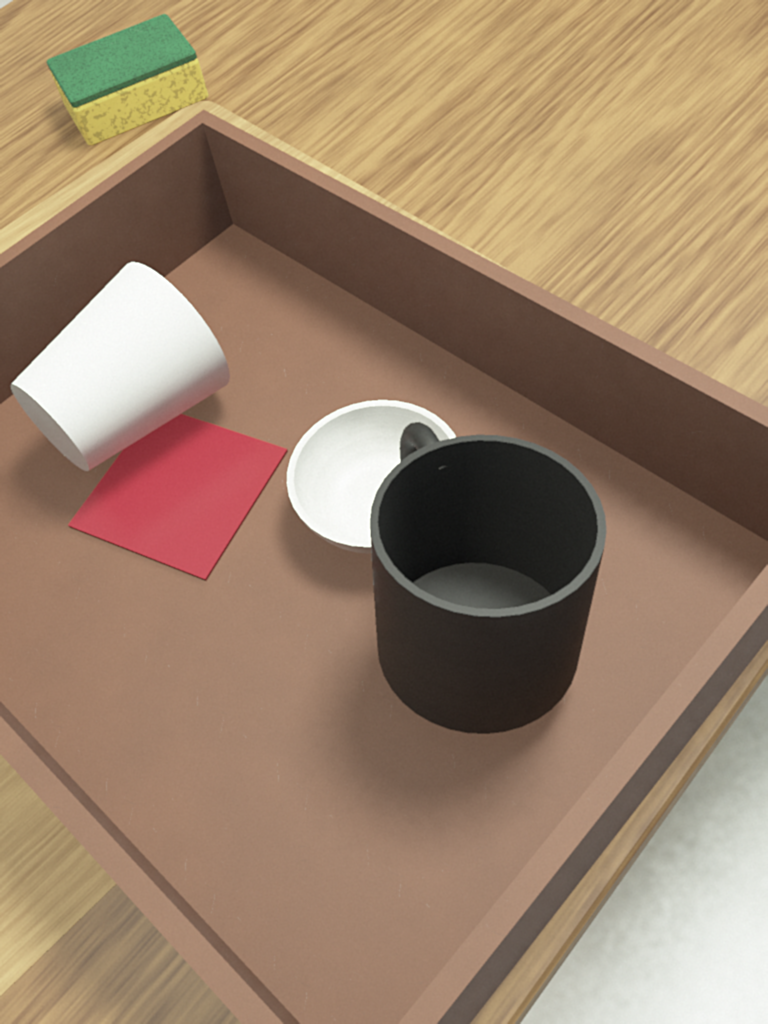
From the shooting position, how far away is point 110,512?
0.504 m

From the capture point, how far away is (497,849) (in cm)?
39.5

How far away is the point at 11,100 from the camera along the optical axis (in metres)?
0.723

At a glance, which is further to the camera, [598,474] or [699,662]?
[598,474]

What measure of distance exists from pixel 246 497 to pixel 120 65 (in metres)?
0.352

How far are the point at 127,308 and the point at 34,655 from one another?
170 millimetres

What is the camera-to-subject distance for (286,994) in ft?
1.231

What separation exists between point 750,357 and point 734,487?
106 mm

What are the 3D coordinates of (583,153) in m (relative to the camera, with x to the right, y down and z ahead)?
(0.124, -0.222, 0.621)

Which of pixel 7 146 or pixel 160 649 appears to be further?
pixel 7 146

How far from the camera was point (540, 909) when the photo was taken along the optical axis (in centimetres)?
34.1

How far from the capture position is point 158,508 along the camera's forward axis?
1.648ft

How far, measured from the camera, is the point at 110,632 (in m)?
0.469

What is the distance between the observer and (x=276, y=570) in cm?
47.7

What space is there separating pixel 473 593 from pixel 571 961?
2.782ft

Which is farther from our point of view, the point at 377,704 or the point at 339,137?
the point at 339,137

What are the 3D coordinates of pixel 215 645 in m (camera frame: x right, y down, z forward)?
(-0.077, 0.061, 0.459)
